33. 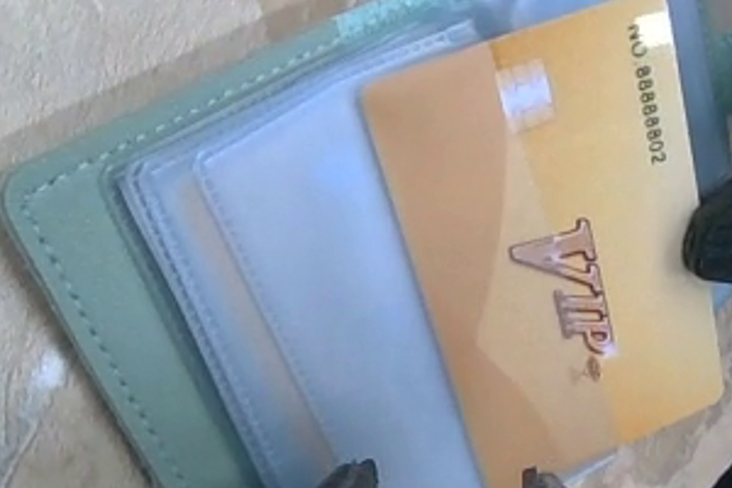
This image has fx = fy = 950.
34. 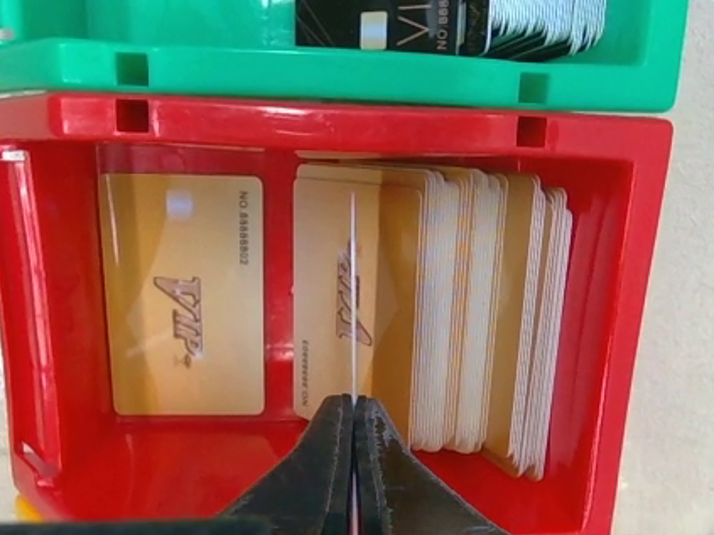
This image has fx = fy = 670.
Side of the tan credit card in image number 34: left.
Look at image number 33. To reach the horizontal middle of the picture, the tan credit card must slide left.
